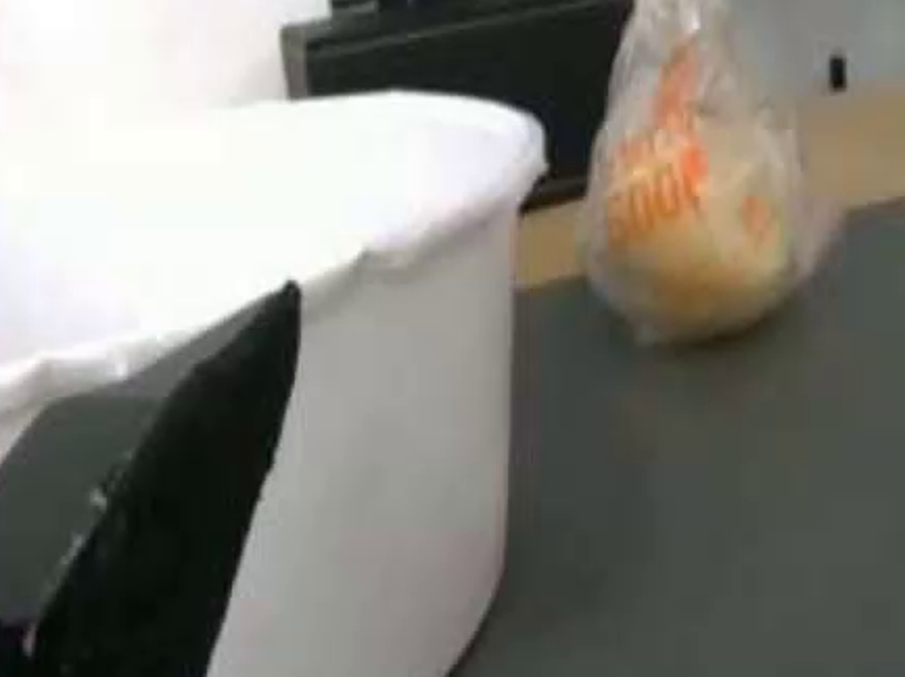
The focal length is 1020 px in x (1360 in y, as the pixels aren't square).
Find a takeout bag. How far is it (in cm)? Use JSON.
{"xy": [703, 224], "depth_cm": 35.9}
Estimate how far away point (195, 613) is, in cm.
10.3
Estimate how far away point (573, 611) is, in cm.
26.6
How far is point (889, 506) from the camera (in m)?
0.29
